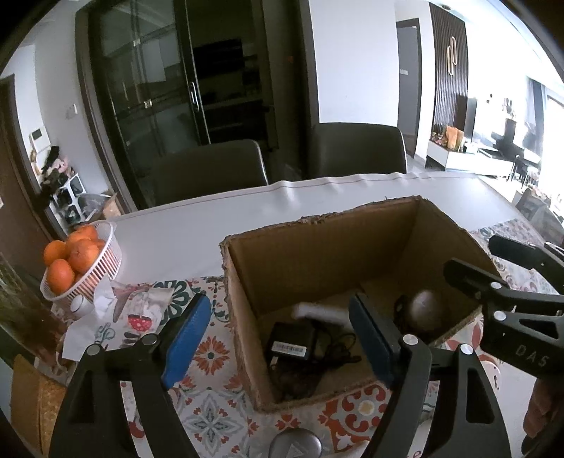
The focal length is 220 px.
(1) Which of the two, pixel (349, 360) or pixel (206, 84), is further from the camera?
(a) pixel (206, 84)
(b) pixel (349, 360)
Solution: a
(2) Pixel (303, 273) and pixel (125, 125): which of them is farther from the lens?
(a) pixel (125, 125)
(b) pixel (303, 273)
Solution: a
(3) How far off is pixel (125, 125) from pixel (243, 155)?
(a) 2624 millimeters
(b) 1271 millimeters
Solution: b
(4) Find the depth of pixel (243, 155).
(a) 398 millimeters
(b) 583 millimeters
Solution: b
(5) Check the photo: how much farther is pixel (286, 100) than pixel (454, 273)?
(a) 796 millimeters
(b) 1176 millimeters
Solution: b
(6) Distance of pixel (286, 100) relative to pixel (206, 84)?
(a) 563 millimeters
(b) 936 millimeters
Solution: a
